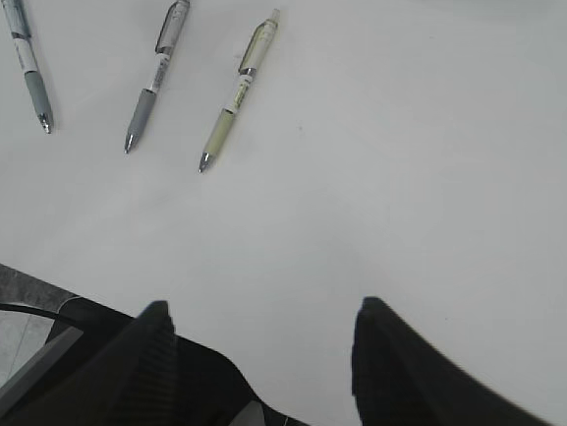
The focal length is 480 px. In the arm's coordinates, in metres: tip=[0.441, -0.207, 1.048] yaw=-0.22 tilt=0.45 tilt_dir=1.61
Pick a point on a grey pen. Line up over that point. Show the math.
Grey pen: pixel (176, 16)
Going straight down, the gripper lands at: (295, 245)
Gap right in the image: about -0.099 m
Gap up in the image: about 0.191 m
Image right, in the arm's axes = (cos(yaw), sin(yaw)) = (cos(-0.22), sin(-0.22)) = (0.976, -0.218)
Image up, in the arm's axes = (-sin(yaw), cos(yaw)) = (0.218, 0.976)
Move = gap right * image right + gap up * image up = -0.099 * (0.976, -0.218) + 0.191 * (0.218, 0.976) = (-0.055, 0.208) m
New position = tip + move = (0.441, -0.207) + (-0.055, 0.208) = (0.386, 0.001) m
Distance to move = sqrt((-0.055)^2 + 0.208^2) = 0.215 m
Lined up before the move (within 0.02 m)? 0.215 >= 0.02, so no
